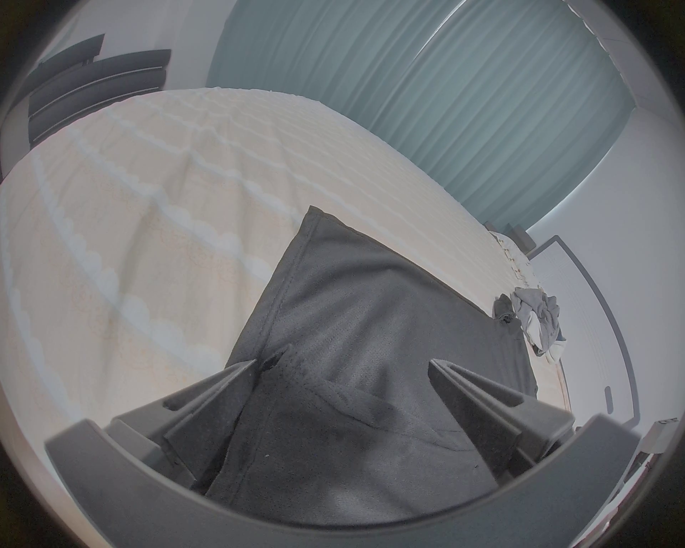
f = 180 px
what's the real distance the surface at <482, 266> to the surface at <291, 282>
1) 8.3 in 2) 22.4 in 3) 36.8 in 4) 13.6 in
2
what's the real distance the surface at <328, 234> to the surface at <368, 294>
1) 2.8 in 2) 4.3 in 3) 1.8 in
1
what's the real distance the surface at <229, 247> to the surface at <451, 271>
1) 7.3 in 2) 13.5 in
2
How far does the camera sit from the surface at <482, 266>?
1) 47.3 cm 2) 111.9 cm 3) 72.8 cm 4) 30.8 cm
1
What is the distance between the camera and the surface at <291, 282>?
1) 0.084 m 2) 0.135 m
2
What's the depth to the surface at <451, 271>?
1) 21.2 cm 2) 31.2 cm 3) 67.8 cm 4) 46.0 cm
2
